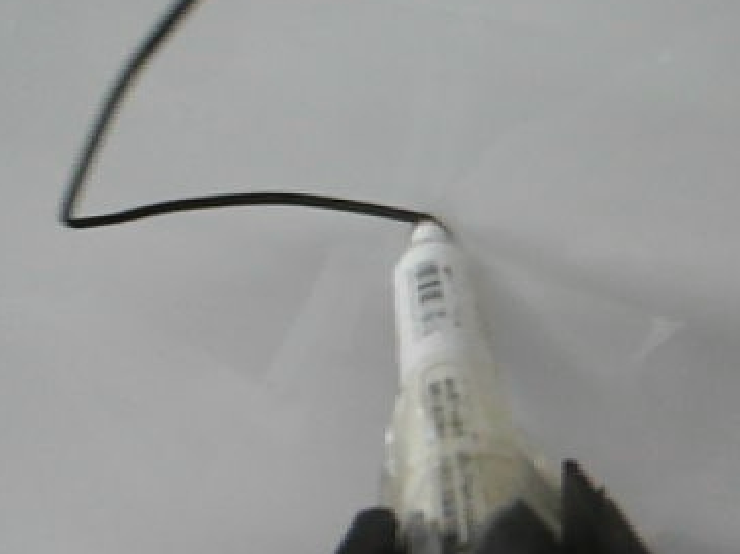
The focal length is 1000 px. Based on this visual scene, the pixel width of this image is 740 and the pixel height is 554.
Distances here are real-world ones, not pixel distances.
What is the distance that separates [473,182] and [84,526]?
18.3 centimetres

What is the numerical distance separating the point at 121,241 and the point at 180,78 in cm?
4.4

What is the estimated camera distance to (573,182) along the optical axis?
0.189 meters

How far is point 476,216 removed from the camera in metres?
0.201

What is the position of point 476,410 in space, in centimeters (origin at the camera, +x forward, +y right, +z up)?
(12.8, 1.4, -1.7)

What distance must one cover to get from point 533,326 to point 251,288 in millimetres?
64

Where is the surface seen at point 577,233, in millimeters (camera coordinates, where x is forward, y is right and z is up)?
(193, 40, 9)

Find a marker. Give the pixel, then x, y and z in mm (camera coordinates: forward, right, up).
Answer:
(435,375), at (138, 9, -14)

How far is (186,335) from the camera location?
246 mm

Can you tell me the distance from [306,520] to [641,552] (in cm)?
18.4

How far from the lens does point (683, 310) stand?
19.1 cm

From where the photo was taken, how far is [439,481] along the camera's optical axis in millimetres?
112

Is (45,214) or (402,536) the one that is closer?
(402,536)

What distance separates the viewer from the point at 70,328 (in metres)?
0.263

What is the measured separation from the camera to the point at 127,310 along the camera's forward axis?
0.250 m

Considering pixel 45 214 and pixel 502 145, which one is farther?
pixel 45 214

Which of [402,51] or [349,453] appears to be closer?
[402,51]

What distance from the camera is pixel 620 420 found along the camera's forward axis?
20.6 centimetres
